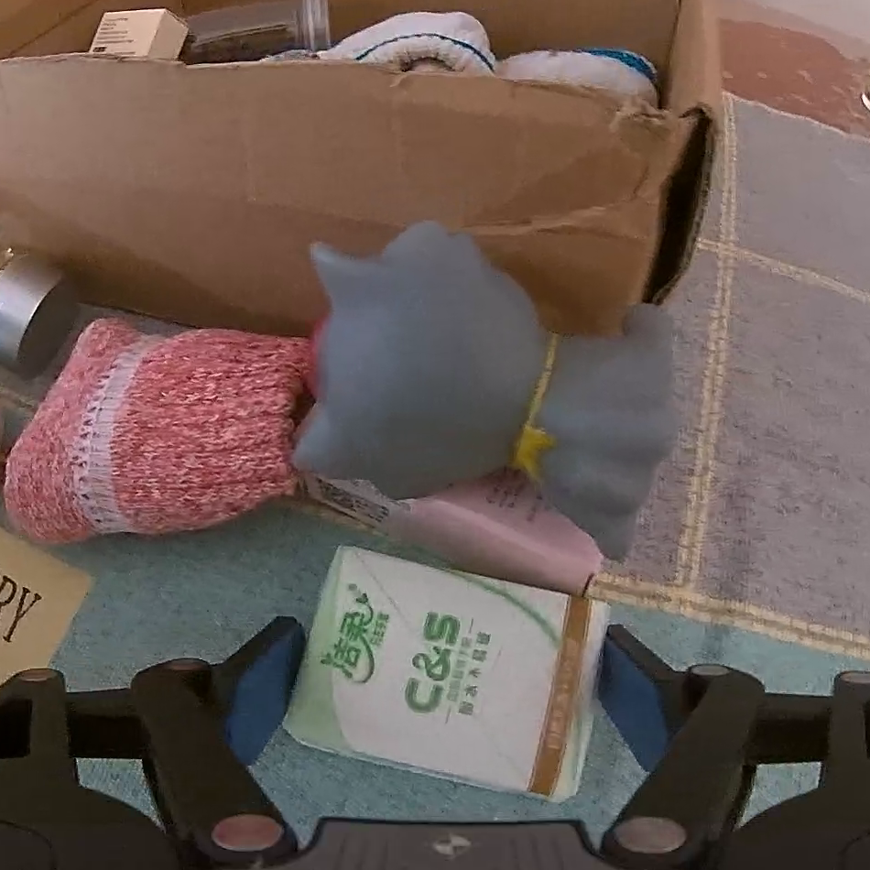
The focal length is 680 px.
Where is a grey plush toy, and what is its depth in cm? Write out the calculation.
Pixel: (435, 355)
Edges: (321, 335), (675, 432)
Apparent size = √((675 - 321)² + (432 - 335)²) = 367 px
Actual size ≈ 6.7 cm
Distance = focal length × actual size / apparent size = 680 × 6.7 / 367 = 12.4 cm
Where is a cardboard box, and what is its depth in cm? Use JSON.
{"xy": [186, 190], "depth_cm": 15.1}
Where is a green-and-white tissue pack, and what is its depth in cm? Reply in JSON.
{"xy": [429, 670], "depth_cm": 12.8}
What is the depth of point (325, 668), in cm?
13.2
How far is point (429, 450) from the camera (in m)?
0.127
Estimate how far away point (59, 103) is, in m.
0.134
